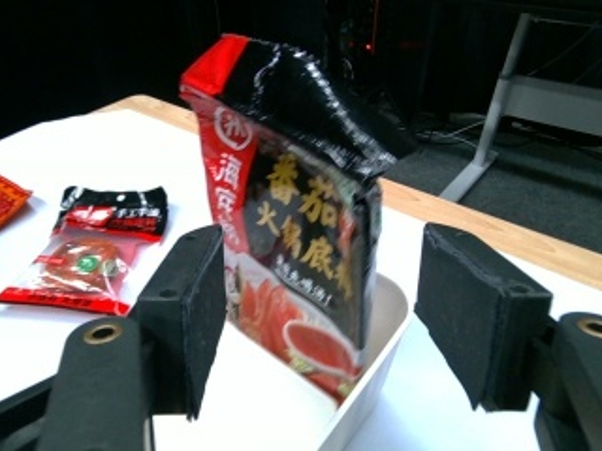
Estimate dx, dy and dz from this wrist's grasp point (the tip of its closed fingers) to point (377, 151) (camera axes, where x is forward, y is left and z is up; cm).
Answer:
(0.9, -1.8, 3.1)

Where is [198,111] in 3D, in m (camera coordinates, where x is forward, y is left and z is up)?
(0.226, 0.057, 0.064)

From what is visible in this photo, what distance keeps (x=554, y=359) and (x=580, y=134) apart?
214.5 centimetres

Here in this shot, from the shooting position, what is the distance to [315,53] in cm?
156.7

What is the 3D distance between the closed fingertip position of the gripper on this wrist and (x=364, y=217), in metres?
0.031

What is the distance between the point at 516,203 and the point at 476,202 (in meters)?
0.143

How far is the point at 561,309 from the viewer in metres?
0.332

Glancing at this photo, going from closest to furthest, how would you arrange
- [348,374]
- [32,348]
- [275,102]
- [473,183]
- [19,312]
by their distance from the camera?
1. [275,102]
2. [348,374]
3. [32,348]
4. [19,312]
5. [473,183]

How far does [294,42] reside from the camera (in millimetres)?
1557

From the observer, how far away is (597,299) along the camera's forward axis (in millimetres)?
340

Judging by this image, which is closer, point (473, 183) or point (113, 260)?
point (113, 260)

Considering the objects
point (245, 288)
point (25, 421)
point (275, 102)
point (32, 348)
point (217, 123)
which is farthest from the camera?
point (32, 348)

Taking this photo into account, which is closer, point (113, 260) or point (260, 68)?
point (260, 68)

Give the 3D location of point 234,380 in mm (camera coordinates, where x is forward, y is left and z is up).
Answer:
(276, 46, -106)

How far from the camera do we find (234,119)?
21.8 cm

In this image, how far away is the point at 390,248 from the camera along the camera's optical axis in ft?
1.262

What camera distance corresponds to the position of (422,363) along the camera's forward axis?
293mm

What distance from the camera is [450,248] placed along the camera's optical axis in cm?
9.0

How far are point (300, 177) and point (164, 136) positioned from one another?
437mm

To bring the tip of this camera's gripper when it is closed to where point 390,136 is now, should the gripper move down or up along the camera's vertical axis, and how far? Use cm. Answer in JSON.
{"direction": "up", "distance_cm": 3.6}

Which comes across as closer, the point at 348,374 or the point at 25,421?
the point at 25,421

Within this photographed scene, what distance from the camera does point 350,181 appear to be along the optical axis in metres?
0.125

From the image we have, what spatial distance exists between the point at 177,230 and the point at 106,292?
9.9cm

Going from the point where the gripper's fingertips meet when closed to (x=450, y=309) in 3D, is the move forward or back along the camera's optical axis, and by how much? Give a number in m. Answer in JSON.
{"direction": "back", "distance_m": 0.025}

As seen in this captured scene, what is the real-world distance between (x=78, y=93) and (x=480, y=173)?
1.508 metres

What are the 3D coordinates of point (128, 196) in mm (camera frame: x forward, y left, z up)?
(424, 182, 31)

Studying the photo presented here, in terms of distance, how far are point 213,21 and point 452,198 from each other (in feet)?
3.534
